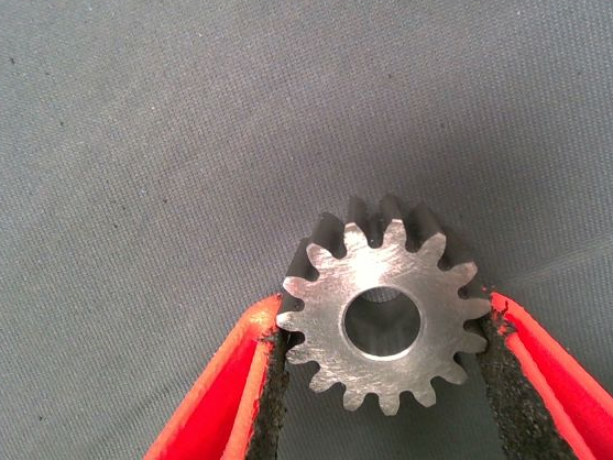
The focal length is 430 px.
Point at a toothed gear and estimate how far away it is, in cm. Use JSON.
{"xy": [403, 266], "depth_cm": 7.8}
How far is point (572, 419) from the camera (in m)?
0.07
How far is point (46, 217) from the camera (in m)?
0.11
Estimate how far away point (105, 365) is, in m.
0.12
